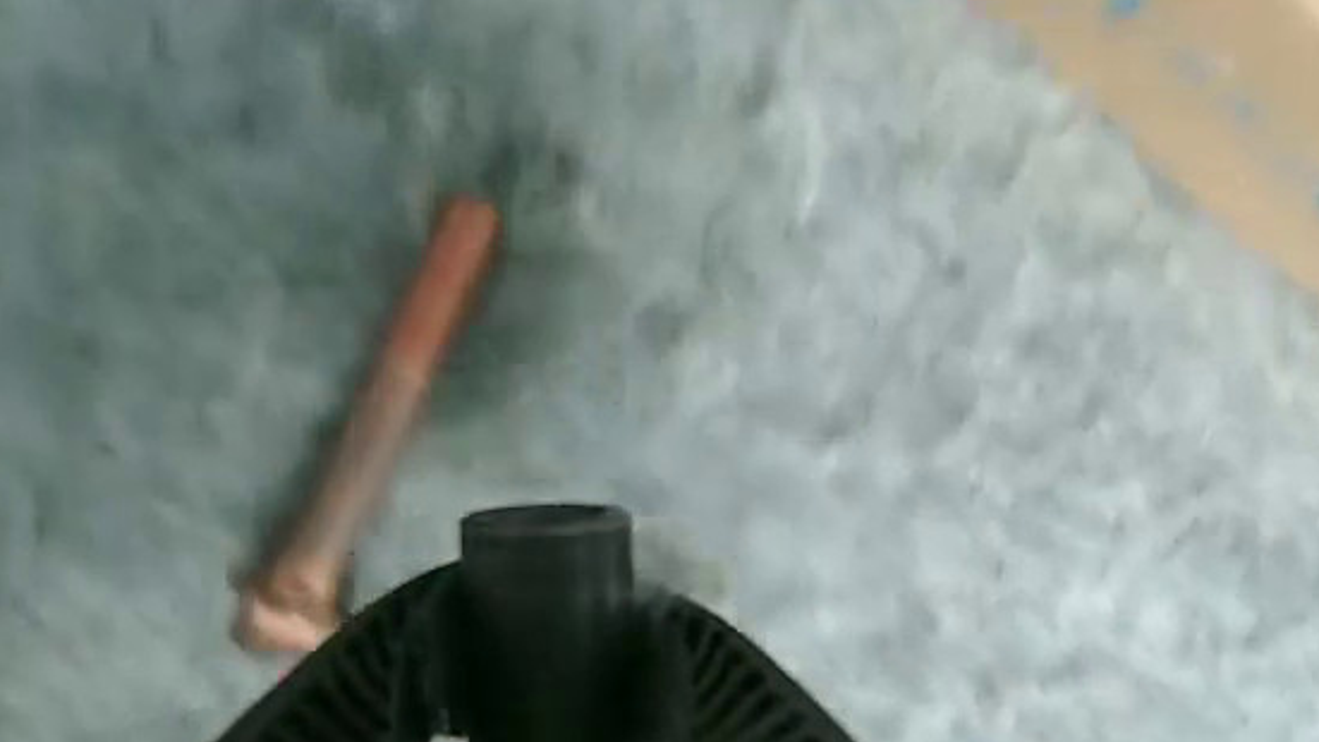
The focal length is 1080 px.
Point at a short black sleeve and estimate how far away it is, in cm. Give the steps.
Location: (544, 678)
Edge pixels: (456, 686), (671, 686)
Size in pixels = 671 - 456 = 215 px
Actual size: about 2.2 cm
Depth = focal length * actual size / size in pixels = 1080 * 2.2 / 215 = 11.1 cm
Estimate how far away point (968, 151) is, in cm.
18.2
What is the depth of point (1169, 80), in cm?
16.5
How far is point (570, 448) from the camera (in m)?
0.175
